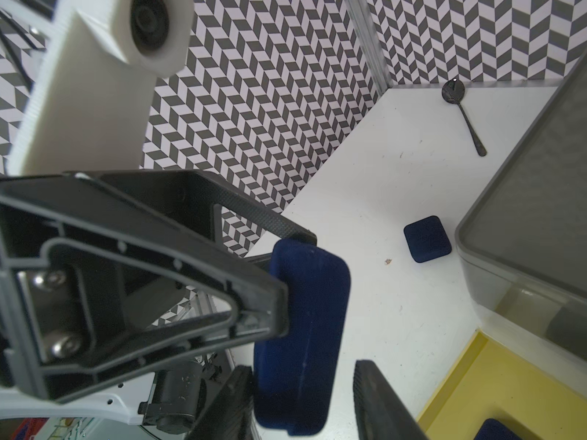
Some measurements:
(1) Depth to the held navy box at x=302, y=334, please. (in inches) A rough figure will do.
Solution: The depth is 3 inches.
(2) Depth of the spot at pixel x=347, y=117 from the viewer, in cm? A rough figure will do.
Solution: The depth is 68 centimetres.
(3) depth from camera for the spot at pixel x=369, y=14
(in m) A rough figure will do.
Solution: The spot at pixel x=369, y=14 sits about 0.56 metres away.
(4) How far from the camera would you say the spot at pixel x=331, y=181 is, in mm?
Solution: Maybe 575 millimetres.
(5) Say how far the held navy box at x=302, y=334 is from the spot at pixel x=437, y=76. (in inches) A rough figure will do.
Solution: That's roughly 26 inches.
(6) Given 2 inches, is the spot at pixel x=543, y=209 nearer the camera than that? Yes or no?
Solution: No
